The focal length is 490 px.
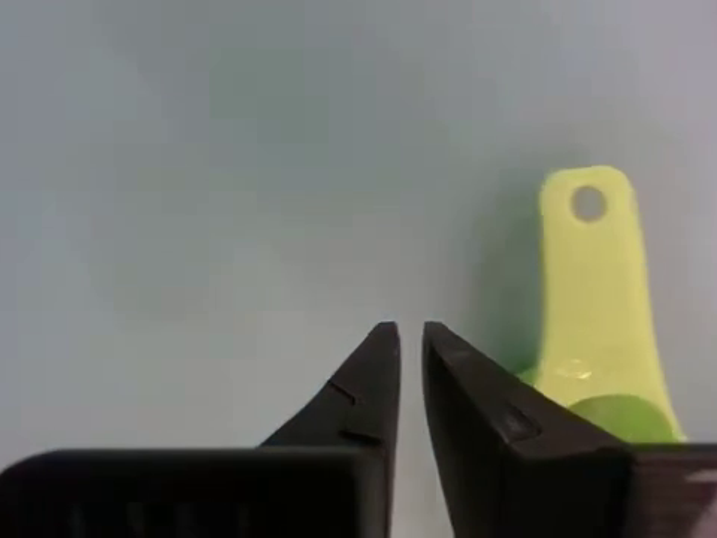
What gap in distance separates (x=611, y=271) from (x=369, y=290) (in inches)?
3.21

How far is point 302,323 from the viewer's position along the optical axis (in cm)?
17.9

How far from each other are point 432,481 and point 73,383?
14.8 centimetres

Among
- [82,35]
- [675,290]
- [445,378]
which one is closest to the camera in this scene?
[445,378]

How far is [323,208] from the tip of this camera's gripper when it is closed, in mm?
72

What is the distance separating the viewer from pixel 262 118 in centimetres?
15.2

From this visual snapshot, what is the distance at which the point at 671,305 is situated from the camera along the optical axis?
18.9 cm

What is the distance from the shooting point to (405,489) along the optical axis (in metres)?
0.21

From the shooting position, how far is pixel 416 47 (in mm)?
148

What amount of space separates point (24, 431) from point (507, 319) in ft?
0.61

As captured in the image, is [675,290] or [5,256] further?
[675,290]

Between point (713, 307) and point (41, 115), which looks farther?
point (713, 307)

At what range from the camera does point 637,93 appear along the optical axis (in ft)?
0.52

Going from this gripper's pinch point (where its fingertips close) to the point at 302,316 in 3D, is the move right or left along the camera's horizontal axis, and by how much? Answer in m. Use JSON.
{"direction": "left", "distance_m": 0.034}

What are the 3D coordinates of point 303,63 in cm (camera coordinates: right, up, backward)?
(-1.6, 6.2, -14.7)

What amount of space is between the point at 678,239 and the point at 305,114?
0.14 metres

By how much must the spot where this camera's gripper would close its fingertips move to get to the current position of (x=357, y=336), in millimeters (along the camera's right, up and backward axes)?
(-14, -7, -74)

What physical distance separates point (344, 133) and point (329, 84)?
0.60 inches

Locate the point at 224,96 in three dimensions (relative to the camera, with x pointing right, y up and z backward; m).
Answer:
(-0.040, 0.052, -0.149)

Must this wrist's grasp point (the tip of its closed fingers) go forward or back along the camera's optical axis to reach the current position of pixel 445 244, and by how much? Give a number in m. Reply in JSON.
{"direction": "forward", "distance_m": 0.063}

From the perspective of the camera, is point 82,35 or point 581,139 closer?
point 82,35

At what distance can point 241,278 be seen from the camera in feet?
0.56

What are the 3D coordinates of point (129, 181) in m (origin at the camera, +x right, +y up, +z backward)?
(-0.072, 0.028, -0.156)

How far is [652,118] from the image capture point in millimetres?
162

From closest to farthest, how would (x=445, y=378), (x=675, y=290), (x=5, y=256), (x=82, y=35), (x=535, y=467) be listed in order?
(x=535, y=467), (x=445, y=378), (x=82, y=35), (x=5, y=256), (x=675, y=290)

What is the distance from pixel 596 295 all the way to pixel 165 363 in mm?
153

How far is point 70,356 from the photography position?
17.6 cm
